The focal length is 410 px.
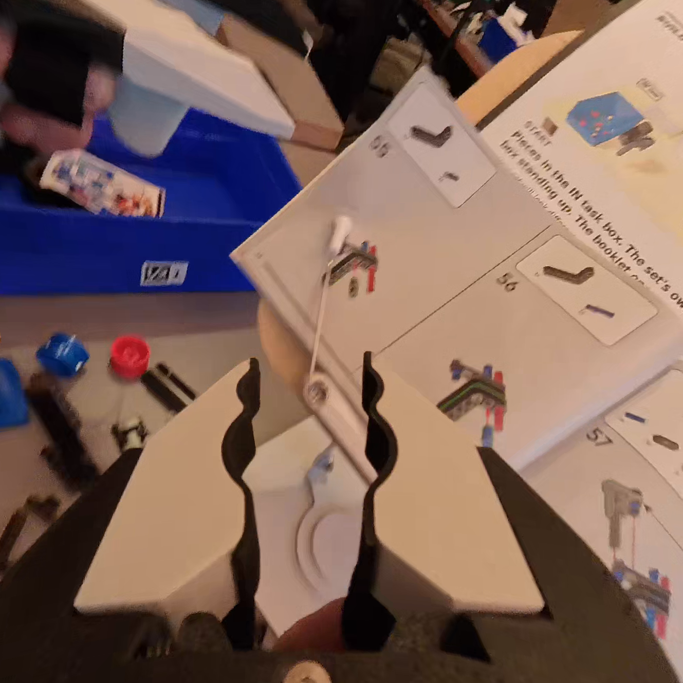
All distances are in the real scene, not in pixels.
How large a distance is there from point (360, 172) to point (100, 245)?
22.1cm

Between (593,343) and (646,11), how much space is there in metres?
0.170

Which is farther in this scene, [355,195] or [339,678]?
[355,195]

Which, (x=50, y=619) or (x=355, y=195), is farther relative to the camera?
(x=355, y=195)

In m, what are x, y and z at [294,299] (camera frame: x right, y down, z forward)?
(-0.027, -0.020, 0.226)

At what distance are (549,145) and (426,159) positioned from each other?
0.060 metres

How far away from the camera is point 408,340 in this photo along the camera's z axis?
205 millimetres

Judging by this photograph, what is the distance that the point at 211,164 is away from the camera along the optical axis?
1.780 ft

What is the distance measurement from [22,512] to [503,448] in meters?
0.294

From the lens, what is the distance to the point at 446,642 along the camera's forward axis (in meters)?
0.060

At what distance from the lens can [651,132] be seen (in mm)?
222

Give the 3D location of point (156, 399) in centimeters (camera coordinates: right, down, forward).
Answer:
(-16.2, 5.2, 34.3)

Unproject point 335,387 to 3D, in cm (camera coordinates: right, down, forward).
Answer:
(-0.4, 2.4, 20.4)

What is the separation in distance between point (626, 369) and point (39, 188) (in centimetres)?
47.5

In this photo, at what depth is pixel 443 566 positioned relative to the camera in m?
0.065

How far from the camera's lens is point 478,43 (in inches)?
80.62

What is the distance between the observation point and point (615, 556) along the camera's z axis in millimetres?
174

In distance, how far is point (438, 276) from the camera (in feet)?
0.695

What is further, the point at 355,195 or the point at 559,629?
the point at 355,195

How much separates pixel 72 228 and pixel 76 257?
34mm

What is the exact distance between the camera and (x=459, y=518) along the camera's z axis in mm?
74
